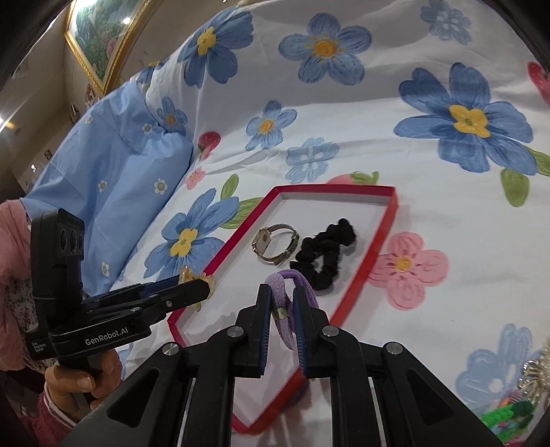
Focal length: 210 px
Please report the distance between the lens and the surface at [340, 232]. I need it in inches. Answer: ~8.4 inches
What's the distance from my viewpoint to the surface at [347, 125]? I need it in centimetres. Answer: ~33.8 centimetres
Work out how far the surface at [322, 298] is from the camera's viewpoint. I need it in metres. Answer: ~0.201 metres
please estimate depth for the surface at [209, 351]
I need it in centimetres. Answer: ~6.8 centimetres
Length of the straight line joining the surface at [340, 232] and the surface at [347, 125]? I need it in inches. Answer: ~9.5 inches
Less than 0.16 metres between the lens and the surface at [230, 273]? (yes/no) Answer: no
